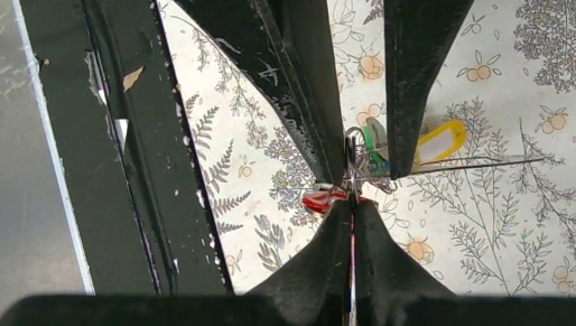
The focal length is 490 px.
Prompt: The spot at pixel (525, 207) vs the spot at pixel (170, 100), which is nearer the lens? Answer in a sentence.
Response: When the spot at pixel (525, 207) and the spot at pixel (170, 100) are compared by distance to the camera, the closer is the spot at pixel (525, 207).

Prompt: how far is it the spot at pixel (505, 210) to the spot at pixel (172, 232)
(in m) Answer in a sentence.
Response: Measured in 3D, the distance from the spot at pixel (505, 210) to the spot at pixel (172, 232) is 0.263 m.

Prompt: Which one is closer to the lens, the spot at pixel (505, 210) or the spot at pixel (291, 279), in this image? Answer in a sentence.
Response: Comparing the spot at pixel (505, 210) and the spot at pixel (291, 279), the smaller distance from the camera belongs to the spot at pixel (291, 279).

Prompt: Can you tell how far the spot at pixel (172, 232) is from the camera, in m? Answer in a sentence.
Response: Seen from the camera, the spot at pixel (172, 232) lies at a depth of 0.414 m.

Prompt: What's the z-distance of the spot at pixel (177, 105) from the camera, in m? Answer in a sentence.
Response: From where the picture was taken, the spot at pixel (177, 105) is about 0.406 m away.

